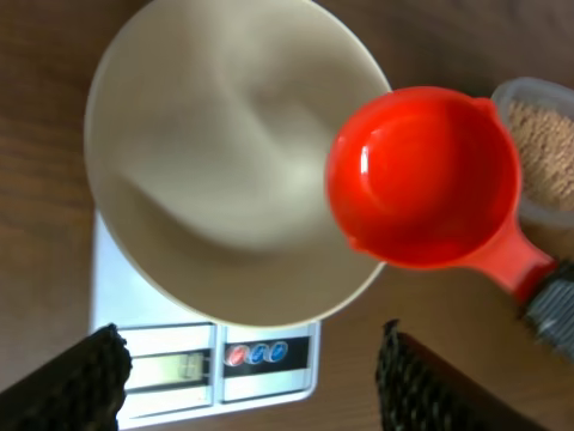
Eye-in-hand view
real distance the spot at pixel column 567, row 143 to the spot at pixel column 488, row 46 (centimetres) = 13.3
direct distance the spot at pixel column 36, row 328–the spot at pixel column 14, row 313 (centimetres) = 1.5
the spot at pixel column 488, row 46 distance from lens (centimetres) = 43.8
the spot at pixel column 498, row 339 depth value (centimetres) = 40.5
the spot at pixel column 309, row 37 camera distance (centimetres) = 21.2
the spot at pixel column 14, row 313 distance from lens (centimetres) = 21.1
the spot at pixel column 36, row 328 vs the spot at pixel column 536, row 211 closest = spot at pixel column 36, row 328
distance from camera to the spot at pixel column 567, row 143 (centimetres) = 39.5
